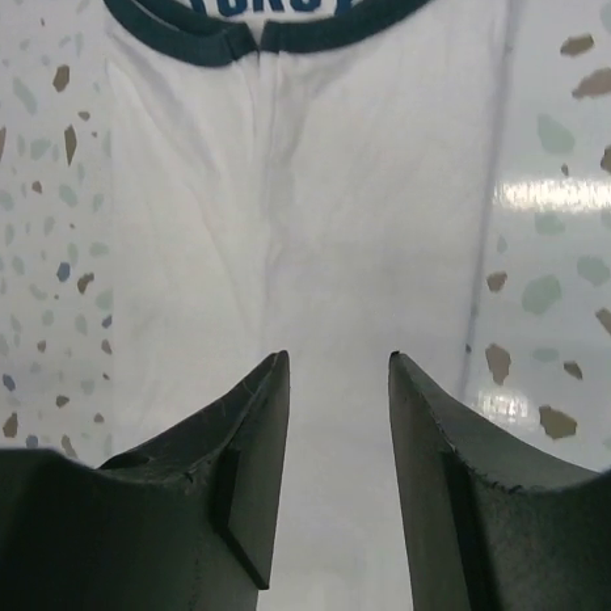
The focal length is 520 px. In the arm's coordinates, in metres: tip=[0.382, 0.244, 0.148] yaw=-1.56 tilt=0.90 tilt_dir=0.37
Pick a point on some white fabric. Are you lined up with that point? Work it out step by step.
White fabric: at (300, 194)
Where the gripper would land if lowered straight down: (440, 325)
Error right in the image ≈ -0.080 m
Error up in the image ≈ 0.072 m
Image right, in the arm's axes = (cos(yaw), sin(yaw)) = (cos(-1.56), sin(-1.56)) = (0.011, -1.000)
Image up, in the arm's axes = (-sin(yaw), cos(yaw)) = (1.000, 0.011)
Move = error right * image right + error up * image up = -0.080 * (0.011, -1.000) + 0.072 * (1.000, 0.011) = (0.071, 0.081) m
New position = tip + move = (0.382, 0.244) + (0.071, 0.081) = (0.453, 0.325) m
Distance to move = sqrt(0.071^2 + 0.081^2) = 0.108 m
Lined up (within 0.02 m)? 0.108 >= 0.02, so no
